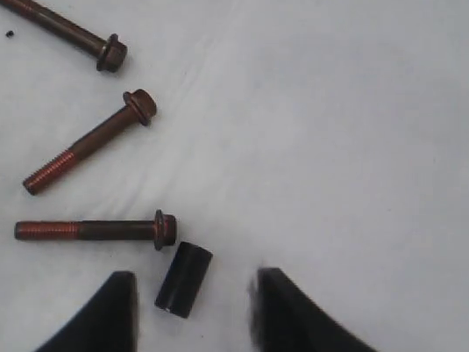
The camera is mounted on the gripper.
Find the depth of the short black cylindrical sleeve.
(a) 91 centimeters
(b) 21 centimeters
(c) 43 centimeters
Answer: b
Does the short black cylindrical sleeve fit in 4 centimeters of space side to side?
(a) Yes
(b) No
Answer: a
